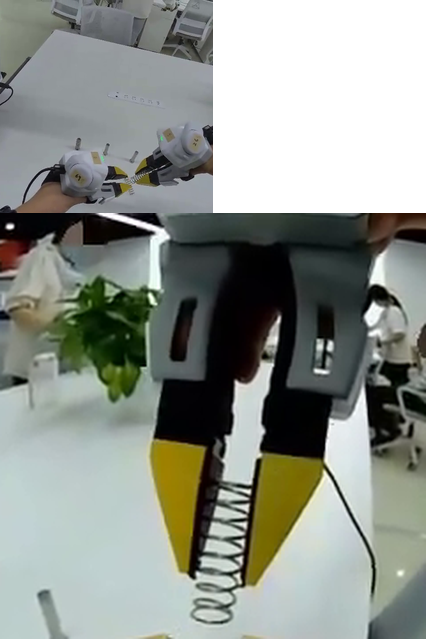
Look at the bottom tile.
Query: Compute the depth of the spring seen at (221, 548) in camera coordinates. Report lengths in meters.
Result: About 0.128 meters.
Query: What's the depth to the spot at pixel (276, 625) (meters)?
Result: Depth: 0.289 meters.
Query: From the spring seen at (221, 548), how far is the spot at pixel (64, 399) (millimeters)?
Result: Approximately 1040 millimeters.
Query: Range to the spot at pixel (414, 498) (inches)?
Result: Estimated at 89.0 inches.
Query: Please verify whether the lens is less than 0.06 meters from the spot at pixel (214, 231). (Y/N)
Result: N
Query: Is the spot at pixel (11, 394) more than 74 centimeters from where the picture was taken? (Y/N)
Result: Y
